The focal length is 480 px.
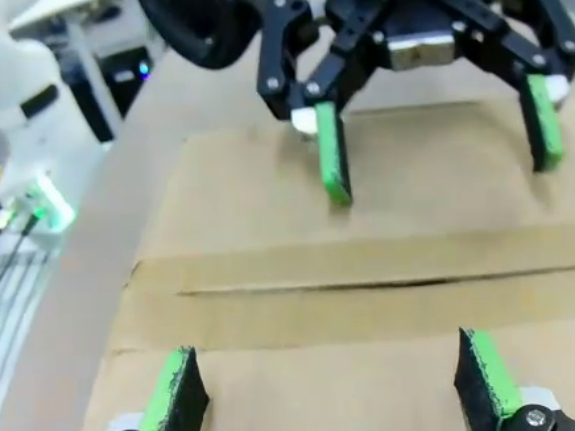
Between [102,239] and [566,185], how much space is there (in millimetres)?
348

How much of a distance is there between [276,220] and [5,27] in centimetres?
48.2

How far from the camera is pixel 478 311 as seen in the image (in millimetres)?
155

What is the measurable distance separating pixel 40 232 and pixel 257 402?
0.573 meters

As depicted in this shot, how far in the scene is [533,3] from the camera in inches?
7.73

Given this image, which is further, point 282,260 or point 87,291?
point 87,291

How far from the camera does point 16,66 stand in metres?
0.488

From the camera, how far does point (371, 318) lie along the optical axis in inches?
6.37

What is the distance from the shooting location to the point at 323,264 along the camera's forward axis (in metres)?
0.187

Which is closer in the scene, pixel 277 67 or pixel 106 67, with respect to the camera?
pixel 277 67

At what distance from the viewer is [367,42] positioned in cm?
21.1

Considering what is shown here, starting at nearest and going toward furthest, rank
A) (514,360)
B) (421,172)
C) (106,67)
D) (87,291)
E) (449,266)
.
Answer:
(514,360), (449,266), (421,172), (87,291), (106,67)

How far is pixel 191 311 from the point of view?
0.577 ft

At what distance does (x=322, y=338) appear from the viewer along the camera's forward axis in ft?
0.520

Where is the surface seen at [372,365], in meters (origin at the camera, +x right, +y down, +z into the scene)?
(0.027, 0.048, 0.146)

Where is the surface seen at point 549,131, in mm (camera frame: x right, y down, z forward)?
(108, -36, 177)

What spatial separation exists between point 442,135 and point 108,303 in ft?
0.852

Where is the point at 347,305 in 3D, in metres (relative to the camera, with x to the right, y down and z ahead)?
(0.021, 0.032, 0.167)

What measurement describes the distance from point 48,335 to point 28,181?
0.326 m

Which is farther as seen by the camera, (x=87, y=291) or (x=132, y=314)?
(x=87, y=291)

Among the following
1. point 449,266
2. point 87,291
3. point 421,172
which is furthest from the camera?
point 87,291

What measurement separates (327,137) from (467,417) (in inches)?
4.83

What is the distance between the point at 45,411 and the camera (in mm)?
280
